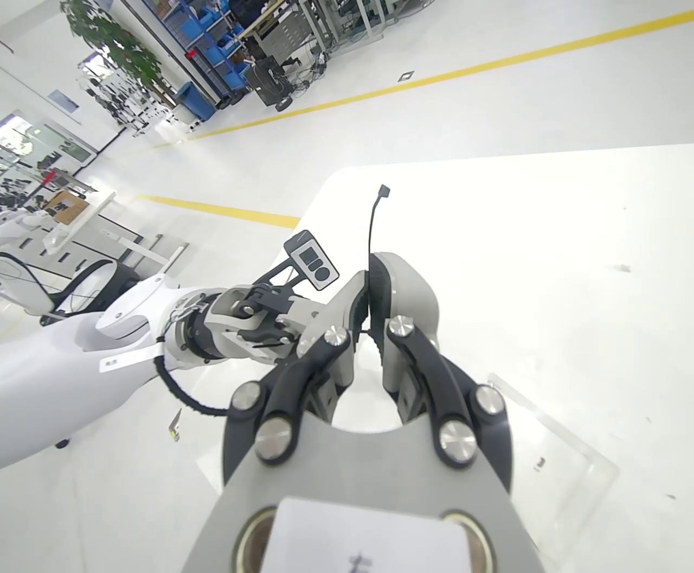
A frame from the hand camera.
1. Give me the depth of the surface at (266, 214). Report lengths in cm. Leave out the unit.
201.0
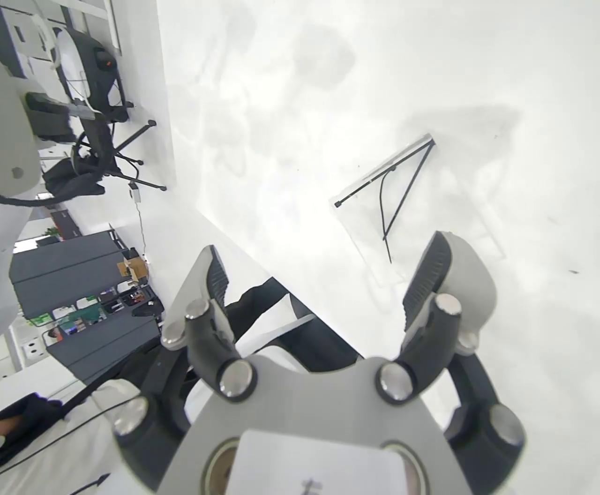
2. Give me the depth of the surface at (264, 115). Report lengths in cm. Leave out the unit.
24.8
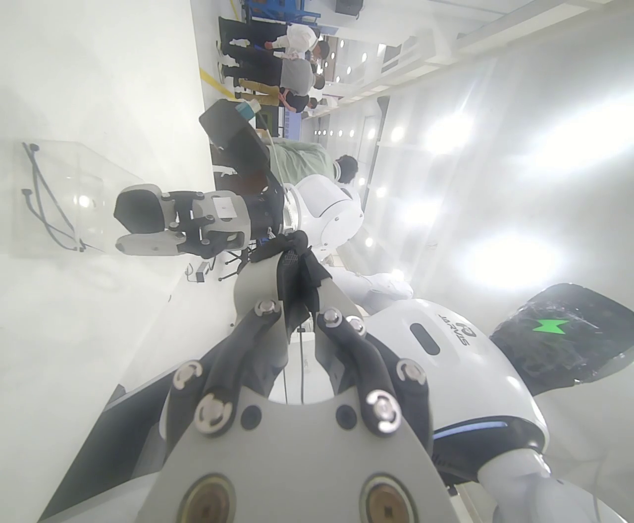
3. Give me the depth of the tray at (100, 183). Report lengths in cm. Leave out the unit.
25.8
